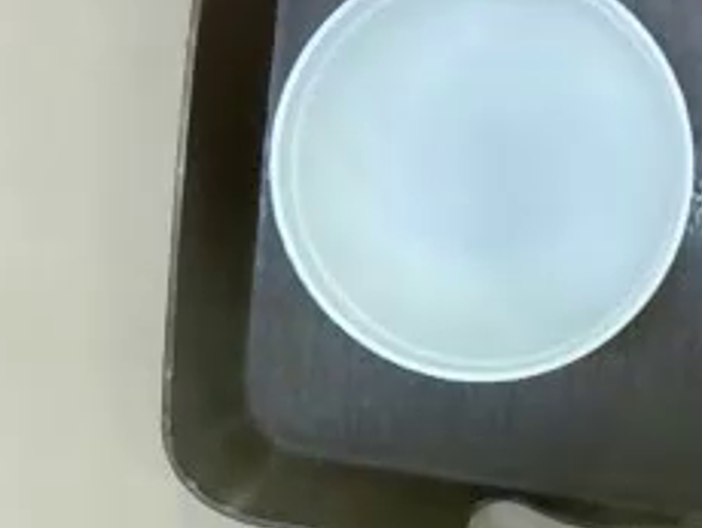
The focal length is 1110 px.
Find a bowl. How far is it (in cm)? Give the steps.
Position in the image: (477, 163)
Edges: (329, 15), (633, 319)
Apparent size = √((633 − 329)² + (319 − 15)²) = 430 px
Real size ≈ 12.4 cm
Distance from the camera = focal length × real size ÷ apparent size = 1110 × 12.4 ÷ 430 = 32.0 cm
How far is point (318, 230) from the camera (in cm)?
31.3
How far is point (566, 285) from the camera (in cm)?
33.3
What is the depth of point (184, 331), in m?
0.342
